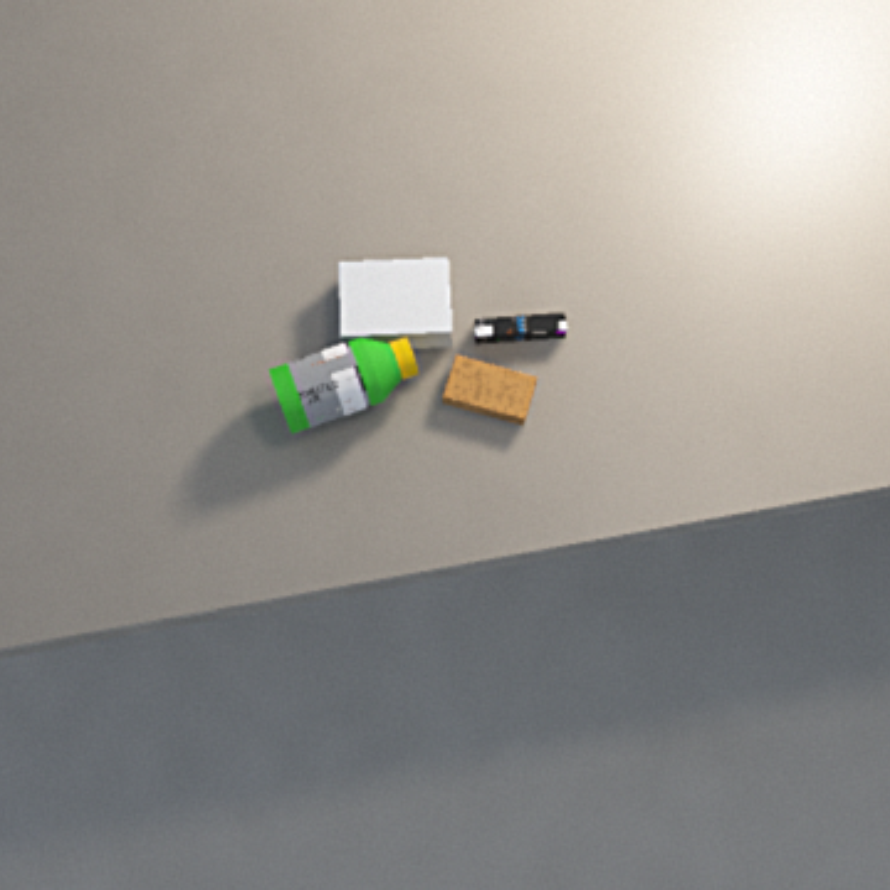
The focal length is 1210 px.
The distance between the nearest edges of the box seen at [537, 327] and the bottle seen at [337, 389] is 53 millimetres.
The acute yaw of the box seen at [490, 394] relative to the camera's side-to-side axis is 17°.
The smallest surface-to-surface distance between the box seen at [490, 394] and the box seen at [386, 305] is 13 millimetres.
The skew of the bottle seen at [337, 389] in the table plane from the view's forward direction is 71°.
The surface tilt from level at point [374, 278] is 0°.
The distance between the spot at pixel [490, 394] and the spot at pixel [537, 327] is 66 millimetres.
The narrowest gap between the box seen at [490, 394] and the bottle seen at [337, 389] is 23 millimetres.
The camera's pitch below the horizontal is 72°.
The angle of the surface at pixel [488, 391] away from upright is 90°.
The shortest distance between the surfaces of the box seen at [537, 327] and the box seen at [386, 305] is 18 millimetres.
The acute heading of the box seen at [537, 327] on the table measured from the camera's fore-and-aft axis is 87°.
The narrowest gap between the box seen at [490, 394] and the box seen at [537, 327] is 18 millimetres.
